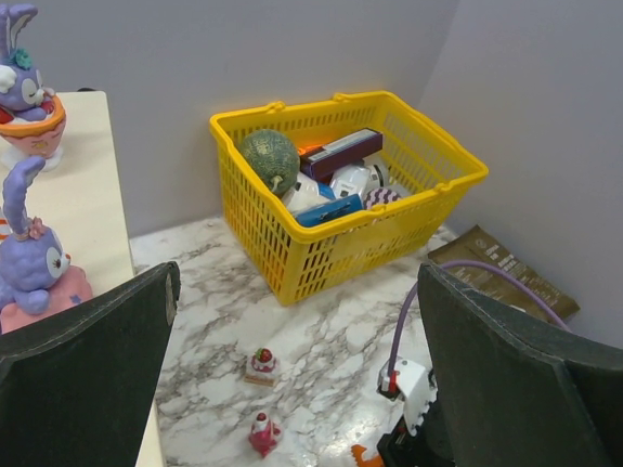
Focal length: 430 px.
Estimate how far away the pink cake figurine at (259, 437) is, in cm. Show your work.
Real size ≈ 4.3 cm
Edges: (252, 445), (273, 424)
Size in the image = √((273 − 252)² + (445 − 424)²) = 30 px
Depth = focal length × real size / size in the image = 430 × 4.3 / 30 = 61.6 cm
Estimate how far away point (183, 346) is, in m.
0.688
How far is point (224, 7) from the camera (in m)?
0.640
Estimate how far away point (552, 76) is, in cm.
81.4
